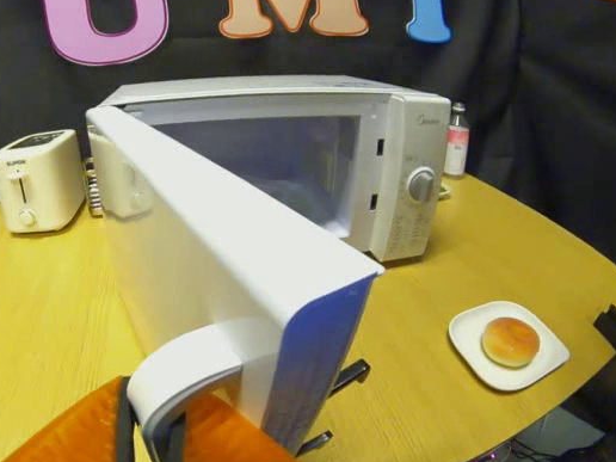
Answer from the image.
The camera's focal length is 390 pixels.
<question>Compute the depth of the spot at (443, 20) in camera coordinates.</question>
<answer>31.3 inches.</answer>
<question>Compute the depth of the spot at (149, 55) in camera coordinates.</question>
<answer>25.6 inches.</answer>
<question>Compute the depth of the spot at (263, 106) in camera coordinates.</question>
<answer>14.7 inches.</answer>
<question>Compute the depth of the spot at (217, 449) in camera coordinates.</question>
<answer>3.5 inches.</answer>
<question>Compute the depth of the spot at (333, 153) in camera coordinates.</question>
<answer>20.0 inches.</answer>
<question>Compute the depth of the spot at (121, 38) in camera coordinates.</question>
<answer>24.3 inches.</answer>
